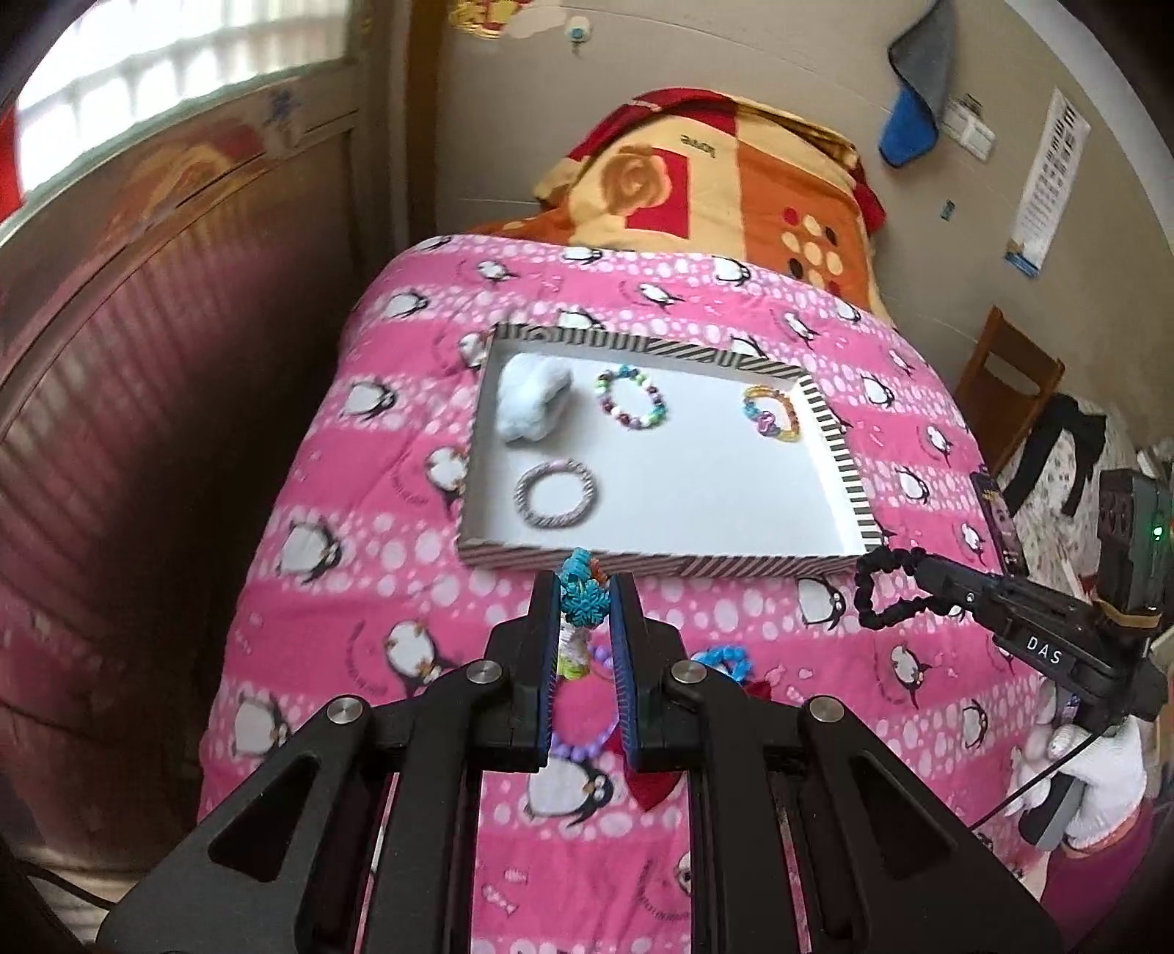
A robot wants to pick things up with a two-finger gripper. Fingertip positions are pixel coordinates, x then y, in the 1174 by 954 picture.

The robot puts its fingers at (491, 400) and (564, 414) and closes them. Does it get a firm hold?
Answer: Yes

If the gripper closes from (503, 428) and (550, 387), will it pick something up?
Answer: No

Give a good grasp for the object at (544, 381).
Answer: [[488, 394], [569, 415]]

